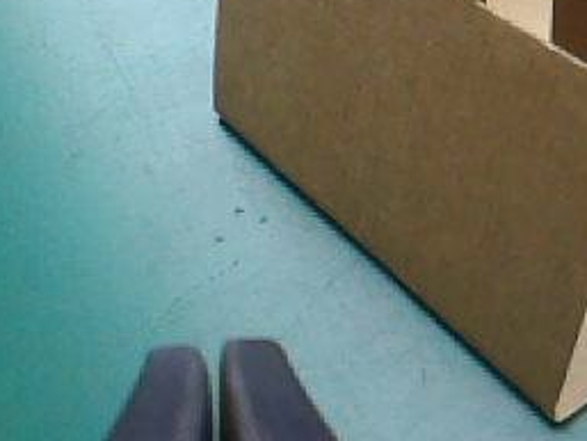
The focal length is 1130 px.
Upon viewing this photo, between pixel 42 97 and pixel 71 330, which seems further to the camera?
pixel 42 97

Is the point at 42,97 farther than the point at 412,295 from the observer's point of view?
Yes

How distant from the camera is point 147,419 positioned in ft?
0.326

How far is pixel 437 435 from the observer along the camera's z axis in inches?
12.85

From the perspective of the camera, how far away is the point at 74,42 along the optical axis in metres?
0.484

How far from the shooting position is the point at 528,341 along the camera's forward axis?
1.054 feet

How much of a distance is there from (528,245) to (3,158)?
0.224 metres

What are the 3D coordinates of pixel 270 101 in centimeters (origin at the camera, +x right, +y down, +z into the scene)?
(-0.8, -4.2, 39.4)

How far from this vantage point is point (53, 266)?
15.67 inches

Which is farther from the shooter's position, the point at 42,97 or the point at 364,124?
the point at 42,97

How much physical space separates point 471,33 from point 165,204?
0.149 meters

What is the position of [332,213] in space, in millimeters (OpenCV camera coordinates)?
(13, -2, 384)

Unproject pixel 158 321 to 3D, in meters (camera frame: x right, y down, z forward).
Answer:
(-0.044, 0.033, 0.372)

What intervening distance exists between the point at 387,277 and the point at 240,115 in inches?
3.51

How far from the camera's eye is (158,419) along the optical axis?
0.099 m

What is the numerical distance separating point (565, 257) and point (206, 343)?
0.394ft

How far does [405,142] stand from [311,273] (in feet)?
0.197

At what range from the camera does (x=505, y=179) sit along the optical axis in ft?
1.006

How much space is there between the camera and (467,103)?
0.309 m

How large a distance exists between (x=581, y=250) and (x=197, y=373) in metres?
0.201

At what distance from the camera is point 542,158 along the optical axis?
29.3 centimetres
